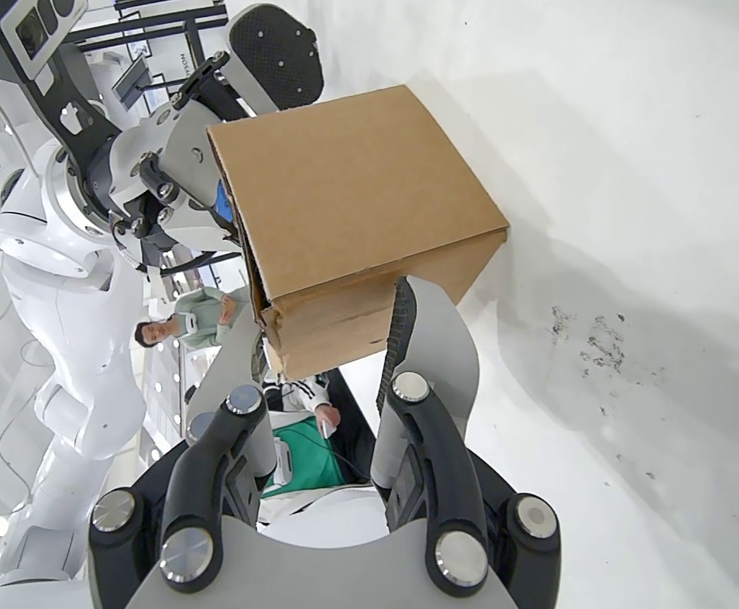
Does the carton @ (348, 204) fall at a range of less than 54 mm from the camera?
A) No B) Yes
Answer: A
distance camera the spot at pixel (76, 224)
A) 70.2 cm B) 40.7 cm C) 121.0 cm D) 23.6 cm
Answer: D
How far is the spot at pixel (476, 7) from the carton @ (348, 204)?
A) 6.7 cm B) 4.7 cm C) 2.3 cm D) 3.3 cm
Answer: A
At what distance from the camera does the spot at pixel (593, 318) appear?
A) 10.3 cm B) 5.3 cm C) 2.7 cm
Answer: A
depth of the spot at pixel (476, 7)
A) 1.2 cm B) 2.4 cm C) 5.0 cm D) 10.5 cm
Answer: D
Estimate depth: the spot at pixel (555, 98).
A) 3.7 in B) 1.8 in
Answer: A
